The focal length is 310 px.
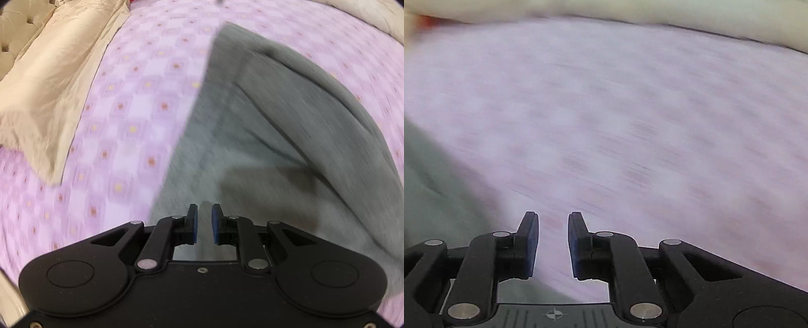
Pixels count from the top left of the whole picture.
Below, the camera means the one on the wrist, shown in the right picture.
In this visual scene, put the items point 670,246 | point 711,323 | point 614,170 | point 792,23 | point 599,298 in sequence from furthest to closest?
point 792,23 > point 614,170 > point 599,298 > point 670,246 > point 711,323

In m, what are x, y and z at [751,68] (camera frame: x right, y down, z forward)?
(0.242, -0.148, 0.444)

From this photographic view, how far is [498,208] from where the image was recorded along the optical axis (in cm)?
26.6

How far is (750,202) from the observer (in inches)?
11.11

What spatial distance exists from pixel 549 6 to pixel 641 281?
643mm

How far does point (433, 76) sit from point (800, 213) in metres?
0.572

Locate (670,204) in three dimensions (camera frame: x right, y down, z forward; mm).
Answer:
(61, 37, 285)

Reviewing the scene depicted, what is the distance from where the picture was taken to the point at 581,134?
0.353 meters

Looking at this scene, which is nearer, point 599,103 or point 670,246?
point 670,246

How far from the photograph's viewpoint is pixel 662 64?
453 mm

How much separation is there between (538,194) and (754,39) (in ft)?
1.619

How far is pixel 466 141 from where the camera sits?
1.143 feet

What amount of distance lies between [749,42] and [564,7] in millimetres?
382

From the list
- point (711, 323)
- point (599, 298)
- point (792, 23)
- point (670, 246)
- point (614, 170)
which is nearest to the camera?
point (711, 323)

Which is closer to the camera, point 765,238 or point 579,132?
point 765,238

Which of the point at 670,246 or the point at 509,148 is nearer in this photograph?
the point at 670,246

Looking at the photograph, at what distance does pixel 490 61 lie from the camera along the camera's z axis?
48.7cm

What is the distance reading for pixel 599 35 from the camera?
1.748 feet

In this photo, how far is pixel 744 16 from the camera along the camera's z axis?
1.622ft

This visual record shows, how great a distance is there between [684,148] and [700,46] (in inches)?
10.11

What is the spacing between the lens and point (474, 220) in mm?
247

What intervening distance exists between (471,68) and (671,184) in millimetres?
385

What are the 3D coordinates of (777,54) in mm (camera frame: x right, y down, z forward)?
(326, -192, 481)
